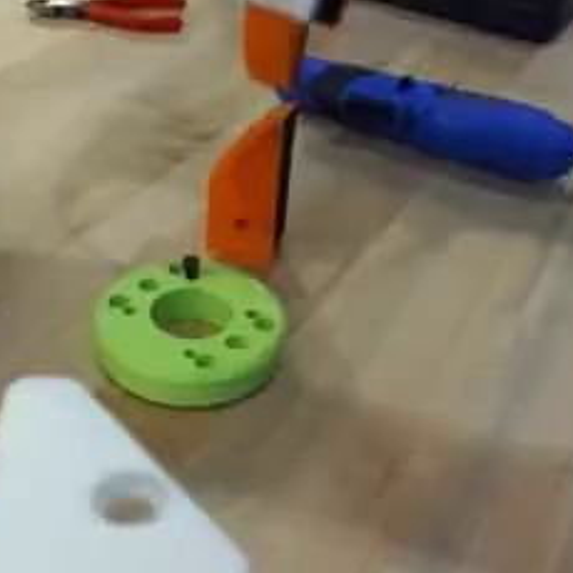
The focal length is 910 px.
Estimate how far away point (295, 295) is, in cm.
47.3
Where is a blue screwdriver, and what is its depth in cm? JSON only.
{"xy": [489, 133], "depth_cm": 56.5}
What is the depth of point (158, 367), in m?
0.392
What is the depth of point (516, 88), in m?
0.704
